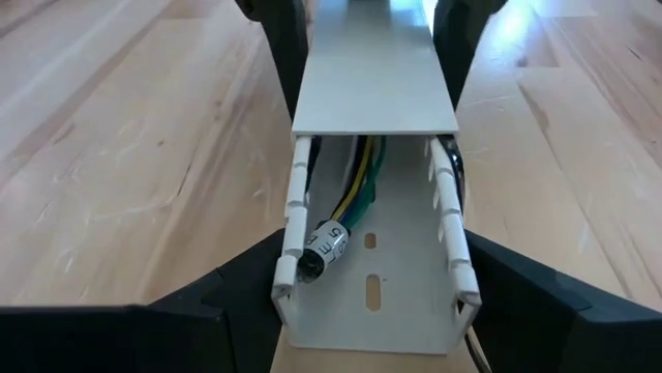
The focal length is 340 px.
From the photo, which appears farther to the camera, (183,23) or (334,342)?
(183,23)

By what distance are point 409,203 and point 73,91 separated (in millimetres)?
216

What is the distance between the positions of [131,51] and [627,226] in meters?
0.30

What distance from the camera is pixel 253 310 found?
0.07m

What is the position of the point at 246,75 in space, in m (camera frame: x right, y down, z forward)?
(-0.056, -0.073, 0.213)

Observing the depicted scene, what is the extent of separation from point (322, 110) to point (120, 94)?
169 mm

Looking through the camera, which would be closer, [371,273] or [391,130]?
[391,130]

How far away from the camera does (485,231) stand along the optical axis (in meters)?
0.14

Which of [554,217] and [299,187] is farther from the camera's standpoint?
[554,217]

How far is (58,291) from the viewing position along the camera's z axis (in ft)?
0.41

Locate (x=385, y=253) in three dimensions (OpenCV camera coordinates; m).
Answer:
(0.019, 0.024, 0.124)

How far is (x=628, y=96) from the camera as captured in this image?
0.19 metres

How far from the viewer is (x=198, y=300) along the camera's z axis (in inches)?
2.43

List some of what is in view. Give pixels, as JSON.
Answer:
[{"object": "cables", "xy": [357, 187]}]

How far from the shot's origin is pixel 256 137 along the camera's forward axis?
0.18 metres

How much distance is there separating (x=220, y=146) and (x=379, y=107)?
0.336 feet

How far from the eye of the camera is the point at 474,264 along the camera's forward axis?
0.294ft

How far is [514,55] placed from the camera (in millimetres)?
219
